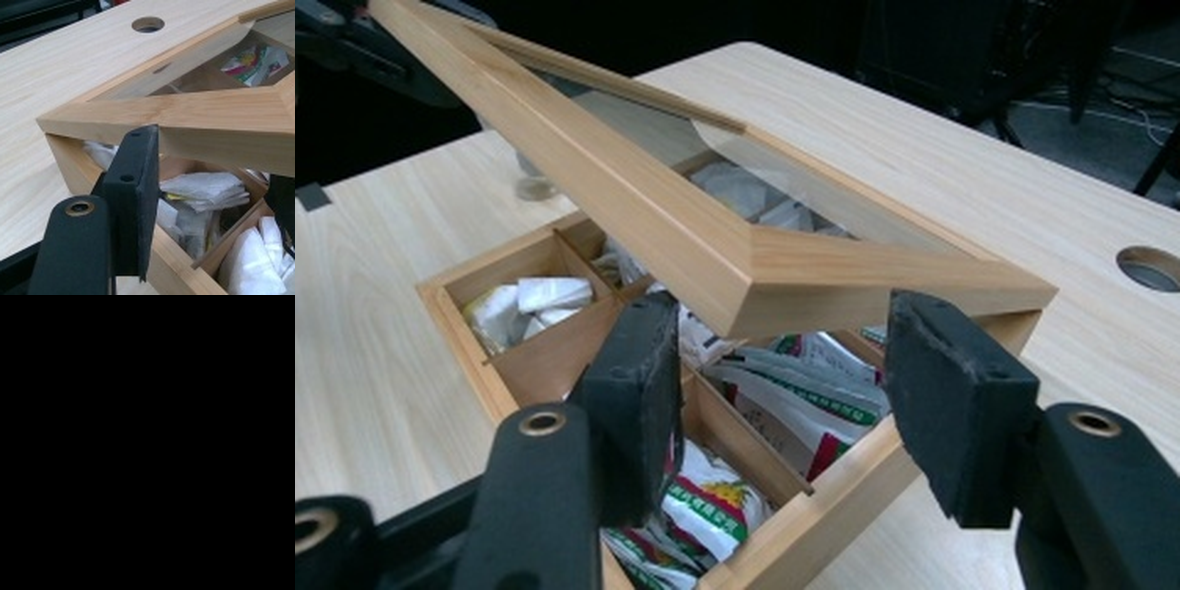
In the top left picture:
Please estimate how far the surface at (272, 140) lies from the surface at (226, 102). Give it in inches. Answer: roughly 1.0 inches
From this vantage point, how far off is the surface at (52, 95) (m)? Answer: Estimated at 0.416 meters.
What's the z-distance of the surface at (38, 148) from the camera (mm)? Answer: The depth is 359 millimeters.
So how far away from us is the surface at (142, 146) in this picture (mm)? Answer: 91 millimeters or so.
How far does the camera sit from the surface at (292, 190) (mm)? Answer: Roughly 85 millimeters.
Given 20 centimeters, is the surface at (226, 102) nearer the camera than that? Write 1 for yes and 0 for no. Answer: 1
